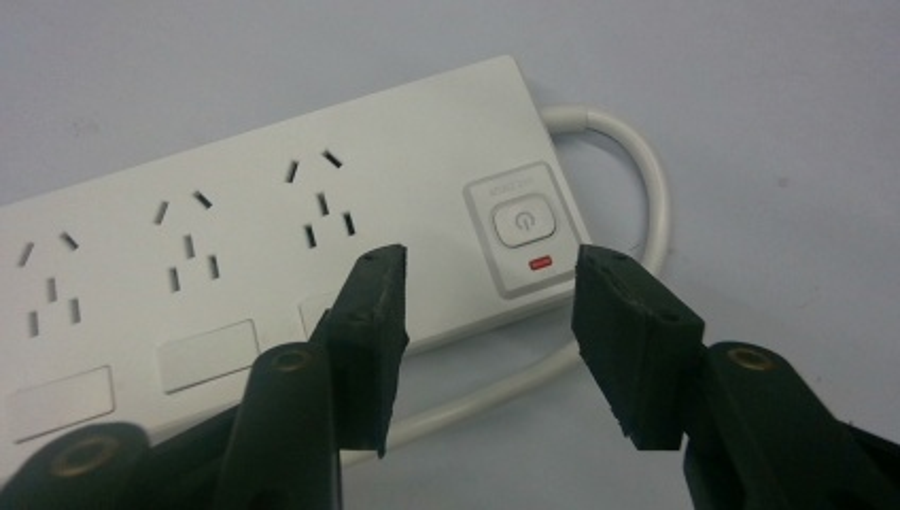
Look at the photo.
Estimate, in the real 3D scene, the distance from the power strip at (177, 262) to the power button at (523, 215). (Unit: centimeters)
Best guess: 10.8 centimeters.
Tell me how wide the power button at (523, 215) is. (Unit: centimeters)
It's about 1.7 centimeters across.
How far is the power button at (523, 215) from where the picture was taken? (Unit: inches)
Looks like 5.5 inches.
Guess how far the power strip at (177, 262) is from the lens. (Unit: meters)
It's about 0.142 meters away.
